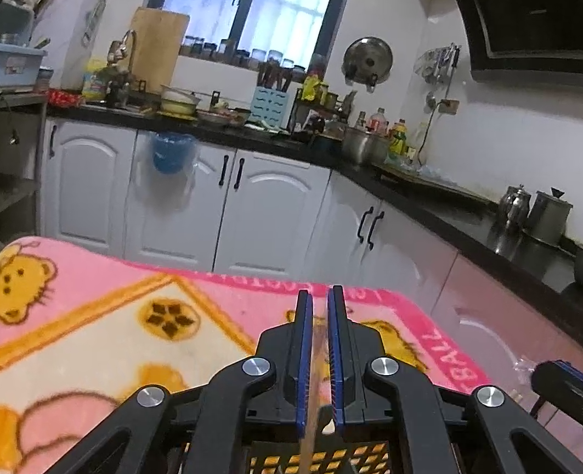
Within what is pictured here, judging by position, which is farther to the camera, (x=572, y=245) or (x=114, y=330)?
(x=572, y=245)

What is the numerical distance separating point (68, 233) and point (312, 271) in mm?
1114

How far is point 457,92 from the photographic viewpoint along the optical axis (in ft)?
4.814

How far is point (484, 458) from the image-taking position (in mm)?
49

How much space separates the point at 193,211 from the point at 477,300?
1.118 meters

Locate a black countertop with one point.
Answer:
[481, 224]

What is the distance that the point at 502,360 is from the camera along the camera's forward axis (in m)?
0.510

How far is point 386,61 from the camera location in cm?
174.6

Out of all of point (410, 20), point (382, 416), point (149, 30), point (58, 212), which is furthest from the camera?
point (410, 20)

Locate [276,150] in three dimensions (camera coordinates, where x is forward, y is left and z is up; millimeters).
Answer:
(1342, 65, 351)

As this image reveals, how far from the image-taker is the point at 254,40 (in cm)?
173.0

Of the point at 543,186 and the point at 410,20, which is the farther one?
the point at 410,20

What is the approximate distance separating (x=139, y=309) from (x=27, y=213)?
118.2 centimetres

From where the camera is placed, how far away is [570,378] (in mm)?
114

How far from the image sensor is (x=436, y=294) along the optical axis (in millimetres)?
730

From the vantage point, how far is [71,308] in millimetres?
388

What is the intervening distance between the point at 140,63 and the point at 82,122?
586 mm

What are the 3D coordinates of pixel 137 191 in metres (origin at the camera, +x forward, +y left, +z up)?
(1.279, 0.633, 0.177)
